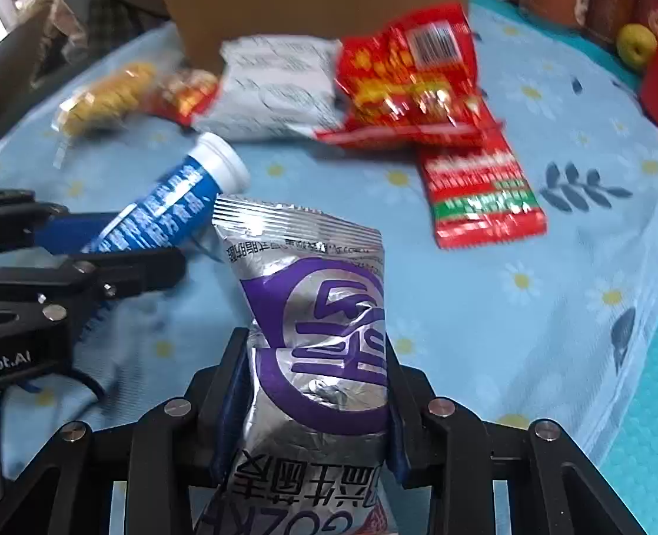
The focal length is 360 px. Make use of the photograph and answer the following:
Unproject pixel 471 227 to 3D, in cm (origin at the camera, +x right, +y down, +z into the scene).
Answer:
(6.6, -1.8, 15.9)

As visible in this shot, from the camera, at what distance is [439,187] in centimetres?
17.0

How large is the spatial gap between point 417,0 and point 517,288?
211mm

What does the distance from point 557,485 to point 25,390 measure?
0.743ft

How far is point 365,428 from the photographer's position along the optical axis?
0.259 feet

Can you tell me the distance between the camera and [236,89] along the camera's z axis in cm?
18.8

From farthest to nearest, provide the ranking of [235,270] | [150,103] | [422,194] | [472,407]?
[150,103] → [422,194] → [472,407] → [235,270]

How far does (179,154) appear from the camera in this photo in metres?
0.213

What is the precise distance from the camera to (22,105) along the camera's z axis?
657mm

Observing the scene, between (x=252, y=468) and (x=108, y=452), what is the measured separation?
0.111 ft

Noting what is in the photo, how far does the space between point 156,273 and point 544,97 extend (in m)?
0.269

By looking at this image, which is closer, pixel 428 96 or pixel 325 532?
pixel 325 532

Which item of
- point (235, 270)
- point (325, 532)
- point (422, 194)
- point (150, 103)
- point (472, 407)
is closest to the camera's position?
point (325, 532)

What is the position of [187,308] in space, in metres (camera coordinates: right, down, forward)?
(-0.065, 0.020, 0.158)

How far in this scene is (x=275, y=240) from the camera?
4.12 inches

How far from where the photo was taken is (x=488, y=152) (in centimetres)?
17.3

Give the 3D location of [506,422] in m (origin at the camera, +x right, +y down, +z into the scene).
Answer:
(0.068, 0.060, 0.118)

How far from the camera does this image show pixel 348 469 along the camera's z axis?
0.253ft

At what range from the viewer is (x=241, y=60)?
0.640 ft

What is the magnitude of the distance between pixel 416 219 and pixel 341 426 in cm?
11.6

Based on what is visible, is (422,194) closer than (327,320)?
No

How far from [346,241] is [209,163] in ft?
0.230

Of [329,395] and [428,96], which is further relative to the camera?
[428,96]
